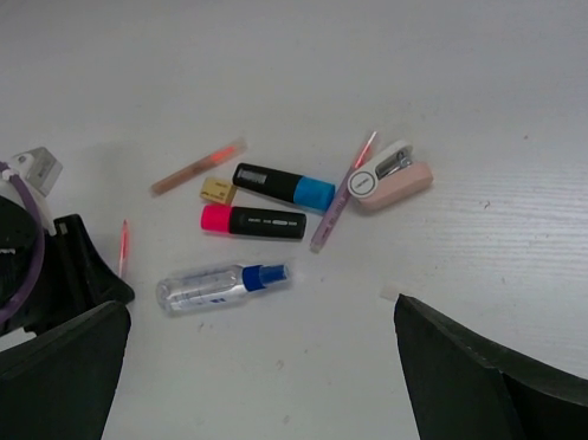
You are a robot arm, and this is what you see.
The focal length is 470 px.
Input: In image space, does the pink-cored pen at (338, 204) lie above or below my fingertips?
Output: above
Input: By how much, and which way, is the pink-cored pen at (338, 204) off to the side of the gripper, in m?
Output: right by 0.062
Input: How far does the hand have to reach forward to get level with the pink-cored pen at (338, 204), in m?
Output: 0.217
